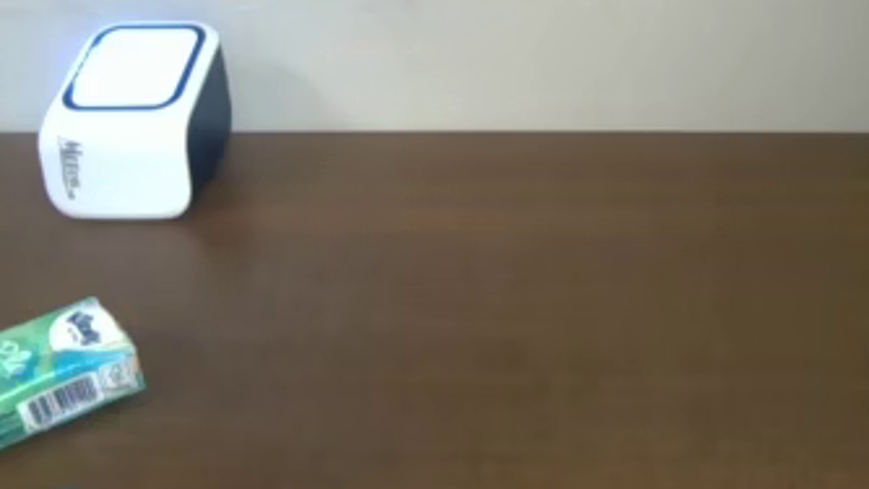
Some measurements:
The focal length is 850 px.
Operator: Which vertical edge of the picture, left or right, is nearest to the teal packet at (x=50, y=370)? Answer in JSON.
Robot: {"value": "left"}
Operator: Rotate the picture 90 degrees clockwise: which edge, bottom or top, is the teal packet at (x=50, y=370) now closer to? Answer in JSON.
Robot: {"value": "top"}
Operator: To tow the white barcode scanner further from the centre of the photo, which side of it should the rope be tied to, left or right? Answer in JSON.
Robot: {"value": "left"}
